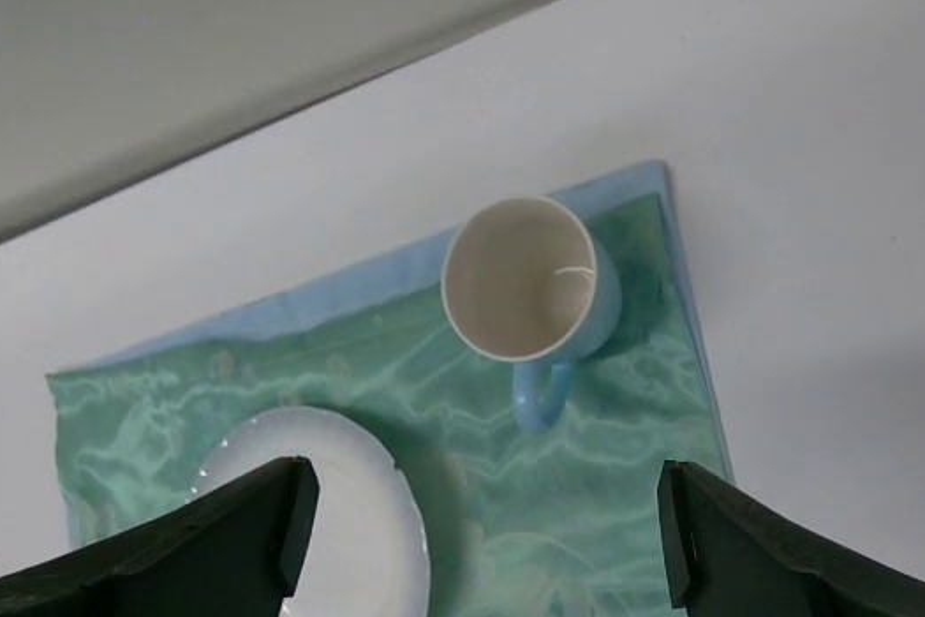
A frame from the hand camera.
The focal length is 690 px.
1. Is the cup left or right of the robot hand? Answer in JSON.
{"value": "right"}
